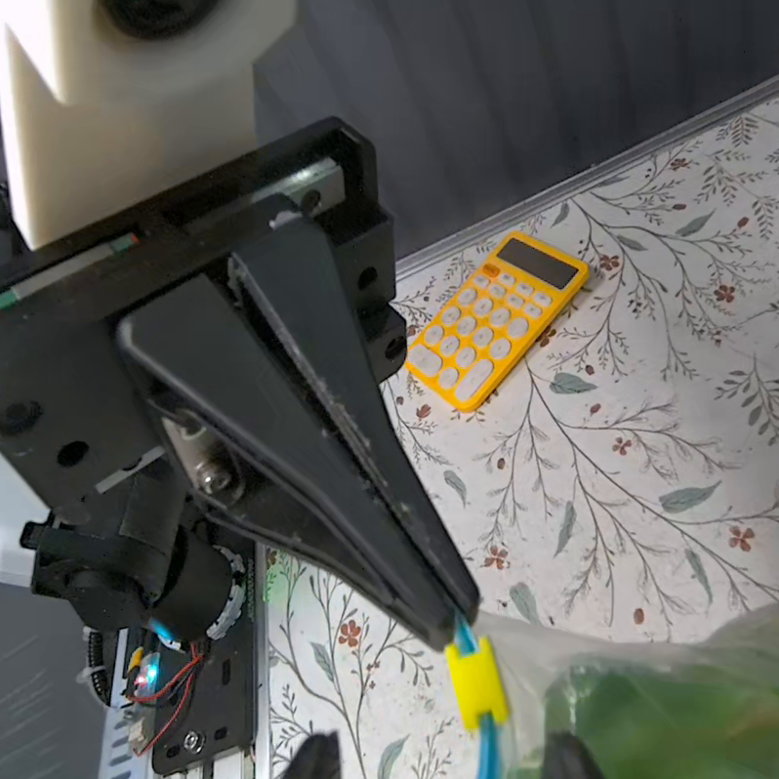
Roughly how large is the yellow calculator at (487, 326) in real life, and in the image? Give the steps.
Real span ≈ 13.6 cm
Edges: (433, 388), (554, 250)
Apparent span = √((554 - 433)² + (388 - 250)²) = 184 px
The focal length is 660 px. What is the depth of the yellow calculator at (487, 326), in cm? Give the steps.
Distance from the camera = focal length · real span / apparent span = 660 · 13.6 / 184 = 48.8 cm
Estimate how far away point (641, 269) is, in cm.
48.6
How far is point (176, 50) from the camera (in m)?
0.09
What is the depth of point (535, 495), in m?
0.42
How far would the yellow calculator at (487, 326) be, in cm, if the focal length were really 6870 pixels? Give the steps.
Distance from the camera = focal length · real span / apparent span = 6870 · 13.6 / 184 = 507.8 cm
